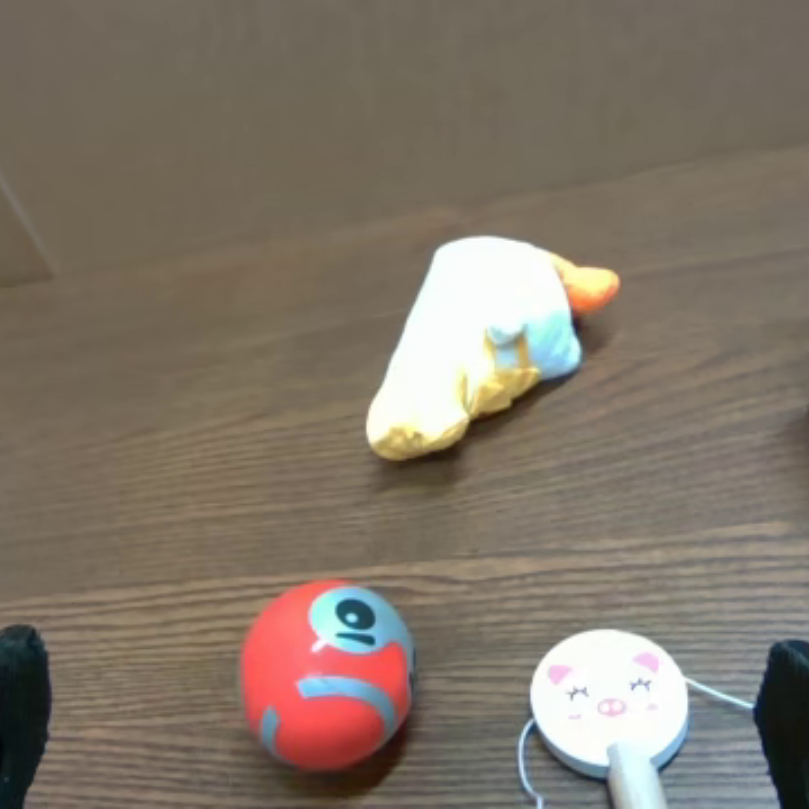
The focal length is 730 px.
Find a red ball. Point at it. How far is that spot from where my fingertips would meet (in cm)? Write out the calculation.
Where the fingertips would meet: pixel (402, 666), depth ≈ 9.5 cm
Red ball: pixel (329, 652), depth ≈ 22.1 cm
Ahead = object depth - fingertip depth = 22.1 - 9.5 = 12.6 cm
Right of the fingertips ≈ -2.4 cm
Down from the fingertips ≈ 4.1 cm
Distance = sqrt(ahead^2 + right^2 + down^2) = sqrt(12.6^2 + (-2.4)^2 + 4.1^2) = 13.5 cm
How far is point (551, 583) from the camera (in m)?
0.289
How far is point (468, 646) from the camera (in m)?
0.275
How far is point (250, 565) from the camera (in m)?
0.333
